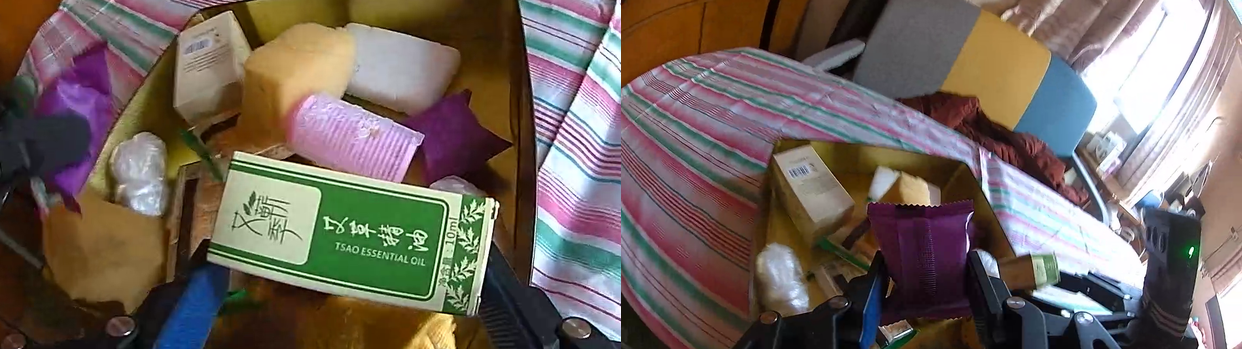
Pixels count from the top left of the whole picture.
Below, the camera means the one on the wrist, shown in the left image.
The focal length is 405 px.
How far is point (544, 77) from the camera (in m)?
0.259
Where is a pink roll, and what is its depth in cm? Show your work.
Pixel: (354, 130)
Endpoints: (288, 117), (410, 162)
Size in pixels = sqrt((410 - 288)^2 + (162 - 117)^2) = 130 px
Real size: about 6.6 cm
Distance from the camera = focal length * real size / size in pixels = 405 * 6.6 / 130 = 20.6 cm
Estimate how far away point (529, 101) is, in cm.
18.9
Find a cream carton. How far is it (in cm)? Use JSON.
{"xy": [208, 66], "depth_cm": 28.0}
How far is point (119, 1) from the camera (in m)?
0.572
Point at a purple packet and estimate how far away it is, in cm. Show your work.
Pixel: (452, 130)
Endpoints: (434, 103), (474, 171)
Size in pixels = sqrt((474 - 434)^2 + (171 - 103)^2) = 79 px
Real size: about 4.4 cm
Distance from the camera = focal length * real size / size in pixels = 405 * 4.4 / 79 = 22.6 cm
